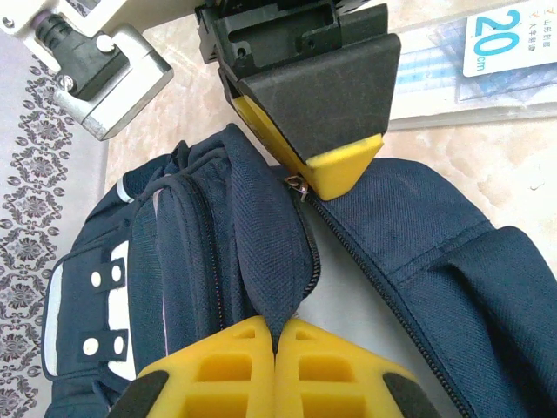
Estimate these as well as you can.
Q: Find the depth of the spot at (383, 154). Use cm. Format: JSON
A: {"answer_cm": 26.7}
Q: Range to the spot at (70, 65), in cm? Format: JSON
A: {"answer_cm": 11.2}
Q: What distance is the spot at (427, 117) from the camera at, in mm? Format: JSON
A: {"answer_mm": 250}
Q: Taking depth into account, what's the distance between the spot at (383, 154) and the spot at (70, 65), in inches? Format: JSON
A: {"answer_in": 8.6}
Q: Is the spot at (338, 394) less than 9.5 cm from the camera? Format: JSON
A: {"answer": true}
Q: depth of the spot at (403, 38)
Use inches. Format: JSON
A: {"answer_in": 10.9}
